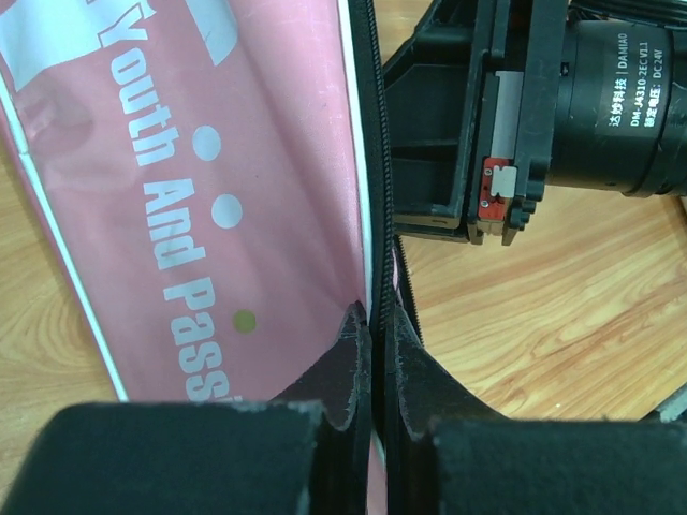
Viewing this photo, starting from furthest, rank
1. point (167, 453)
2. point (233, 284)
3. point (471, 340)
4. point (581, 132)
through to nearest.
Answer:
point (471, 340) > point (233, 284) > point (581, 132) > point (167, 453)

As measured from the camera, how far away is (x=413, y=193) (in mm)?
155

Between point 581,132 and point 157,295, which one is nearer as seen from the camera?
point 581,132

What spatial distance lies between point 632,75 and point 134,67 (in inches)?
6.52

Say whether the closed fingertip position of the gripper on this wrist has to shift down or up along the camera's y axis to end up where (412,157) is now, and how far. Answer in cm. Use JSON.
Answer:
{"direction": "up", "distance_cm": 5.3}

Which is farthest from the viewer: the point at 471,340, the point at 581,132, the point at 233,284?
the point at 471,340

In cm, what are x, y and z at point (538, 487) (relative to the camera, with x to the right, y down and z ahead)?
(1.3, 1.5, 2.9)

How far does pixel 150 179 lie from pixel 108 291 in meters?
0.045

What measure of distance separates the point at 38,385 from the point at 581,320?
291mm

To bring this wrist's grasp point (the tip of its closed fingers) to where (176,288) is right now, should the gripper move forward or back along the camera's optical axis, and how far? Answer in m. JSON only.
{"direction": "forward", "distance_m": 0.021}

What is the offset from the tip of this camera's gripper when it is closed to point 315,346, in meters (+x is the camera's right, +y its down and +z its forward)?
(-0.021, 0.010, 0.004)

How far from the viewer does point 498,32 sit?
13.9 centimetres

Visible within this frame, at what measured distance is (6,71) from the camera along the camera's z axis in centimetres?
18.6

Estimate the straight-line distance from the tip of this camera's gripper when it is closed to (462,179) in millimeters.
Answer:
50

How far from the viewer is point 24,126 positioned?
18.5cm

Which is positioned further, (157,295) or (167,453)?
(157,295)

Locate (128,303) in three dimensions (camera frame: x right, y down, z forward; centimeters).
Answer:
(-7.9, 1.7, 17.7)

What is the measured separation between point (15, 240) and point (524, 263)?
257mm

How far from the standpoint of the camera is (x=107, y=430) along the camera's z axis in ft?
0.111

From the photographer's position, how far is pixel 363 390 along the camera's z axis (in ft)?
0.278

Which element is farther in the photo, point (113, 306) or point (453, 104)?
point (113, 306)

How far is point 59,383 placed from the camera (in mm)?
179

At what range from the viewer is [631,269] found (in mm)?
324

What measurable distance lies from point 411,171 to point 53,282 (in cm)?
14.2

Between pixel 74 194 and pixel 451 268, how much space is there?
18.2 cm

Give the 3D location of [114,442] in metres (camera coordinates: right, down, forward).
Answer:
(-0.016, 0.013, 0.033)

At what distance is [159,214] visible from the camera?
0.170m
